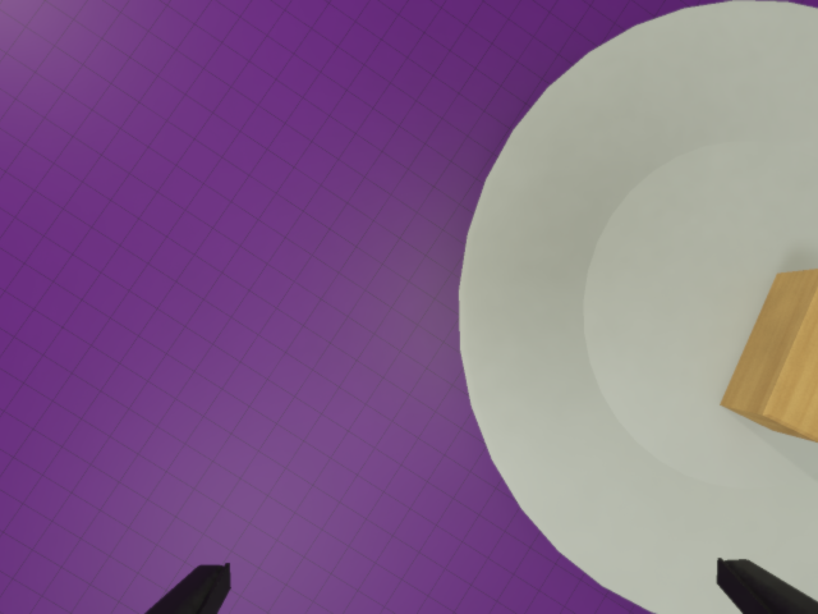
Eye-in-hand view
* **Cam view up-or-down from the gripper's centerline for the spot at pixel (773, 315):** up
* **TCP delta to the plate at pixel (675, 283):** 9.8 centimeters to the right, then 4.4 centimeters up, then 15.4 centimeters forward
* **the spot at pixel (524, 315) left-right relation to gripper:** right
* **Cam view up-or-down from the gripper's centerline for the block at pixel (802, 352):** up
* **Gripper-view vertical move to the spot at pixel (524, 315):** up
